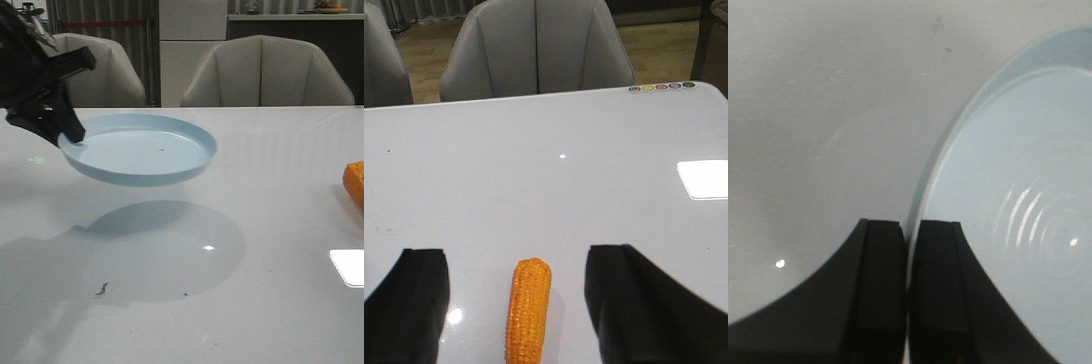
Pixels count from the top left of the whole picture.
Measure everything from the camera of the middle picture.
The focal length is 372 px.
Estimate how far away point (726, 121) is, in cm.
69.6
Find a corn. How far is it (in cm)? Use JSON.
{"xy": [528, 310], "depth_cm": 39.8}
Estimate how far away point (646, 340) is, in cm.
7.9
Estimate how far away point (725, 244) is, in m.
0.488
